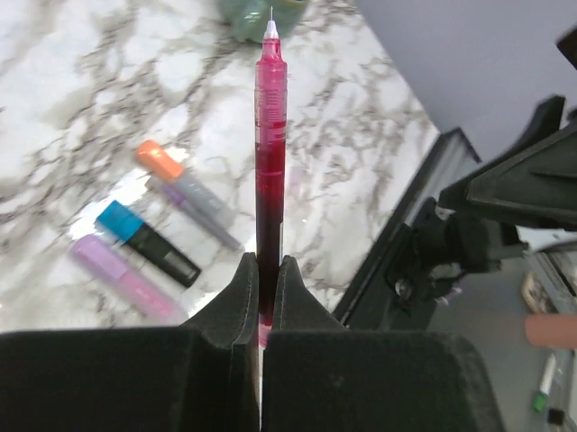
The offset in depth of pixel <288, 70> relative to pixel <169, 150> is 0.13 m.
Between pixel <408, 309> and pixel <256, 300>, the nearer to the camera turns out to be pixel <256, 300>.
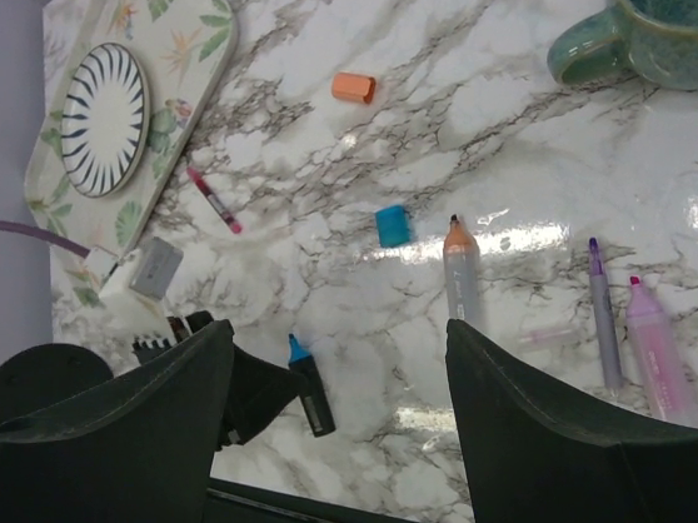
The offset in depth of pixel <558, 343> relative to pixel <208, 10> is -0.22 m.
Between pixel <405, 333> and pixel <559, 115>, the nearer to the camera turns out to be pixel <559, 115>.
